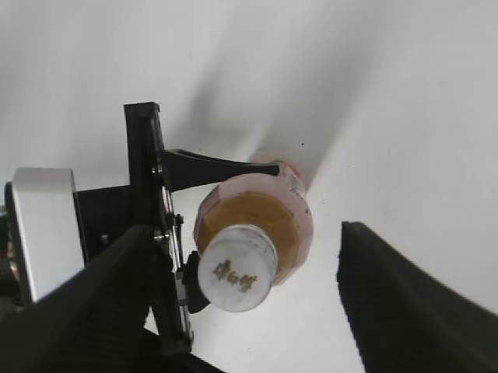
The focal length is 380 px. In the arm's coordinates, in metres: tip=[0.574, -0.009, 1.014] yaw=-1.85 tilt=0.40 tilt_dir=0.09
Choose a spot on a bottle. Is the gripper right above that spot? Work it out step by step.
Bottle: at (261, 214)
Spot straight below the gripper: (252, 241)
Error right in the image ≈ 0.000 m
Error up in the image ≈ 0.004 m
Image right, in the arm's axes = (cos(yaw), sin(yaw)) = (cos(-1.85), sin(-1.85)) = (-0.276, -0.961)
Image up, in the arm's axes = (-sin(yaw), cos(yaw)) = (0.961, -0.276)
Move = error right · image right + error up · image up = 0.000 · (-0.276, -0.961) + 0.004 · (0.961, -0.276) = (0.004, -0.001) m
New position = tip + move = (0.574, -0.009) + (0.004, -0.001) = (0.578, -0.010) m
Length of the move = √(0.004² + (-0.001)²) = 0.004 m
Lined up (within 0.02 m)? 0.004 < 0.02, so yes
